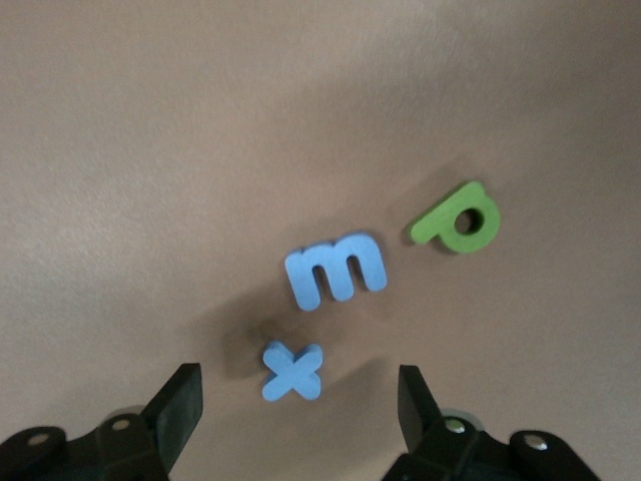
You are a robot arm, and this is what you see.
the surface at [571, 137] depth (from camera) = 14.9 cm.
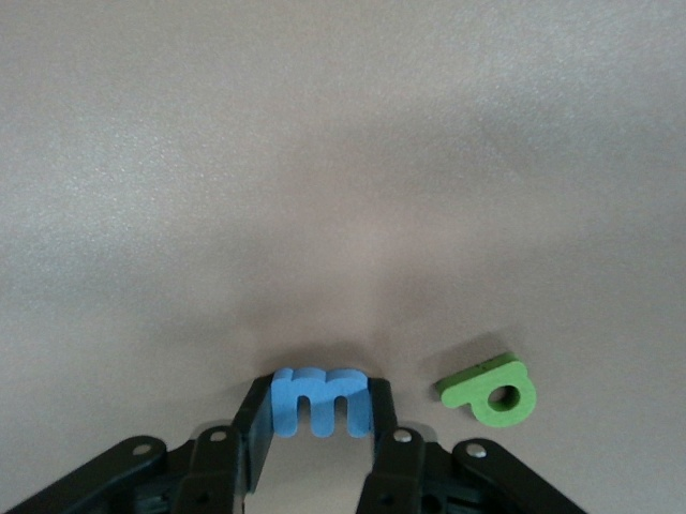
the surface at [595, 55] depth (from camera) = 13.2 cm.
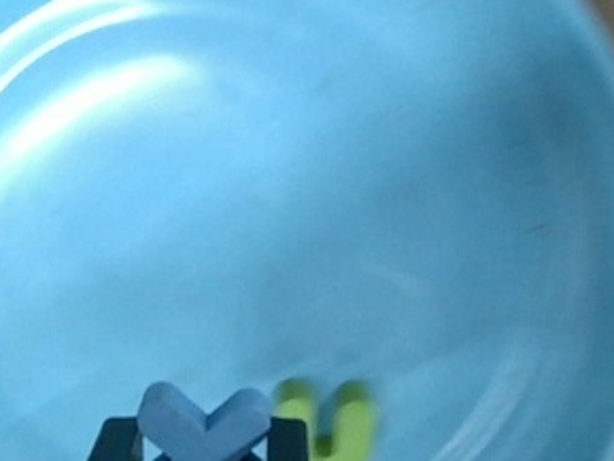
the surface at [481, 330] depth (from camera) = 19.5 cm.
